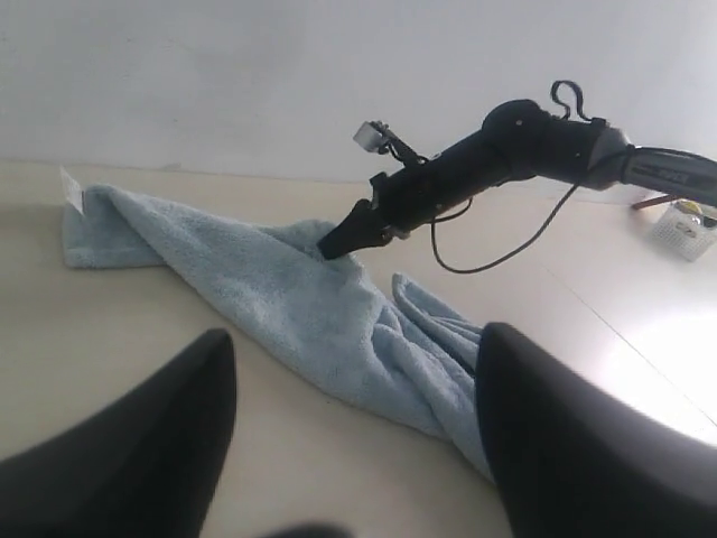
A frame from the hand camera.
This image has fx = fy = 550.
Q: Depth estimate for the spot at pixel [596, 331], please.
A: roughly 0.678 meters
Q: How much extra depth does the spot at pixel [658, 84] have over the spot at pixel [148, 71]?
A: roughly 0.422 meters
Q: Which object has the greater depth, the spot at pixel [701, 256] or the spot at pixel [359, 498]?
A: the spot at pixel [701, 256]
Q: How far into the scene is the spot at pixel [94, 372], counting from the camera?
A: roughly 0.374 meters
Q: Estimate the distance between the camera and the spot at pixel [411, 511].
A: roughly 0.376 meters
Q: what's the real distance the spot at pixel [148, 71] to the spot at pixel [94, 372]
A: roughly 0.284 meters
